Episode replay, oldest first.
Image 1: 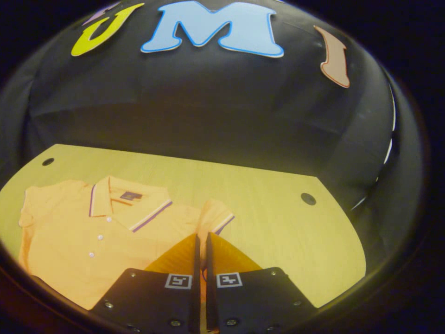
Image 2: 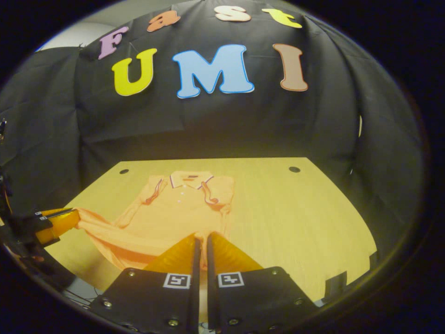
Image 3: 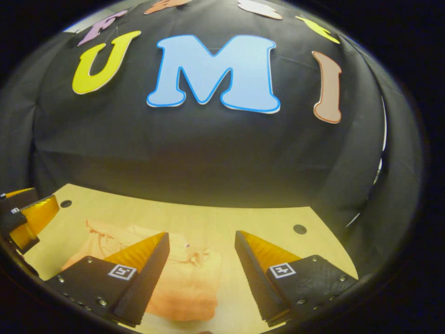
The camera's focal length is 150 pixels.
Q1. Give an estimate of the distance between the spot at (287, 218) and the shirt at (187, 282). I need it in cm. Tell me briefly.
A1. Roughly 40.5 centimetres in a straight line.

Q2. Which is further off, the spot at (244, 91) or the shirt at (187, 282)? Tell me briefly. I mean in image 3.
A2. The spot at (244, 91) is the farther one.

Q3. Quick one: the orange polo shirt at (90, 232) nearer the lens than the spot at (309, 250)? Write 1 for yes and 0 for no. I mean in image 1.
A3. 1

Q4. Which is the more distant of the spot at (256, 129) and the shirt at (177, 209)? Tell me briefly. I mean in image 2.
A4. The spot at (256, 129) sits farther back.

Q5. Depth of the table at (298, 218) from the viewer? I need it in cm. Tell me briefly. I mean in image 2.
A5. 34.5 centimetres or so.

